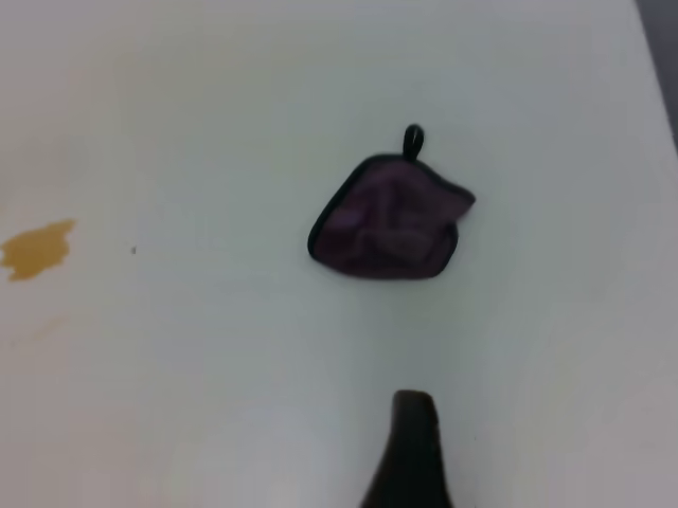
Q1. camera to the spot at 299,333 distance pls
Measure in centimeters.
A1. 57.0 cm

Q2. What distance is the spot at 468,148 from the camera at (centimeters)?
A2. 64.7 cm

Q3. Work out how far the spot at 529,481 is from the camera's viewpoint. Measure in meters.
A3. 0.519 m

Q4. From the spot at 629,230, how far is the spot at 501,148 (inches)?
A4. 5.6 in

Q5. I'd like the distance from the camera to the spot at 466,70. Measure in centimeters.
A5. 68.6 cm

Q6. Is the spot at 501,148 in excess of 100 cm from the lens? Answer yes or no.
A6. no

